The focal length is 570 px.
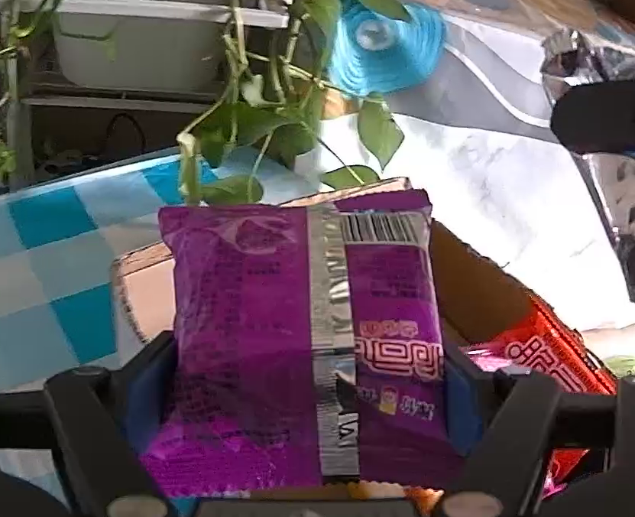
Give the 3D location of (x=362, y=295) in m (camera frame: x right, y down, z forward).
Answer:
(0.010, 0.008, 0.125)

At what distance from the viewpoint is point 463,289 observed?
33.3 centimetres

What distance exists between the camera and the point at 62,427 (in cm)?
7.7

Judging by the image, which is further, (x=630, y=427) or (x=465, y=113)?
(x=465, y=113)

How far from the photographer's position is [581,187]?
22.43 inches

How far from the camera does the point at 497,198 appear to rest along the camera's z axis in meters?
0.564

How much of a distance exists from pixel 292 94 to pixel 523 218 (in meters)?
0.320

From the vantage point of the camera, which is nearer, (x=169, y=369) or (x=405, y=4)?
(x=169, y=369)

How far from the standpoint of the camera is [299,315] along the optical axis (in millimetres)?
121

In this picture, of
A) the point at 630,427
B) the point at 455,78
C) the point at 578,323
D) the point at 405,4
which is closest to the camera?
the point at 630,427

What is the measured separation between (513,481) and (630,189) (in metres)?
0.092

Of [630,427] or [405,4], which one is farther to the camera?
[405,4]

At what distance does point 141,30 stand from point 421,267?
508mm

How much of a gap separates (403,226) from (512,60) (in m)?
0.376

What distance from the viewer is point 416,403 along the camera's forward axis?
0.378ft

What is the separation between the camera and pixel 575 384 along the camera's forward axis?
0.260 m

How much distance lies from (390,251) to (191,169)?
9.53 inches

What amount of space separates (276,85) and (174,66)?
0.251 metres

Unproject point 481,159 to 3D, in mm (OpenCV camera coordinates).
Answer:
(158, -93, 528)

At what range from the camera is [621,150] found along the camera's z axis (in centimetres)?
11.4

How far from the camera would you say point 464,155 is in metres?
0.521

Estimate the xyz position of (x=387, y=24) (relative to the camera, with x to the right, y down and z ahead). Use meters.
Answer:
(0.054, -0.179, 0.410)

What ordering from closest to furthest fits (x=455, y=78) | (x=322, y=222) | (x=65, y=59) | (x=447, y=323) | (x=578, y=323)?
(x=322, y=222)
(x=447, y=323)
(x=455, y=78)
(x=65, y=59)
(x=578, y=323)
